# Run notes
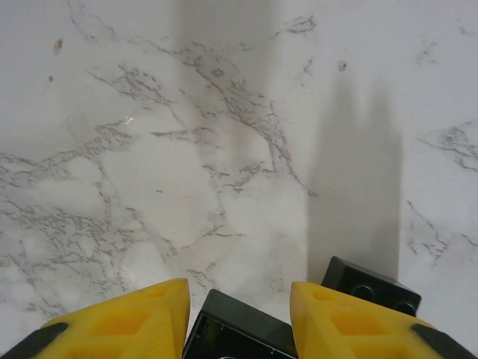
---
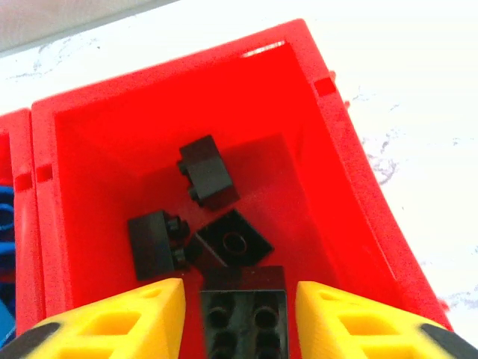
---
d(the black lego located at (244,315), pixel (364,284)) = 0.061 meters
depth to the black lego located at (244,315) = 0.083 meters
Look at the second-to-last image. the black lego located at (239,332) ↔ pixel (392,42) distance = 0.137 meters
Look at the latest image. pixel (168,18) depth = 0.233 meters
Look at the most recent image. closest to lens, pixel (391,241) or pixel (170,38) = pixel (391,241)
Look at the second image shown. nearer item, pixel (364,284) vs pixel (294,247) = pixel (364,284)
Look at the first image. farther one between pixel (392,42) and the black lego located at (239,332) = pixel (392,42)
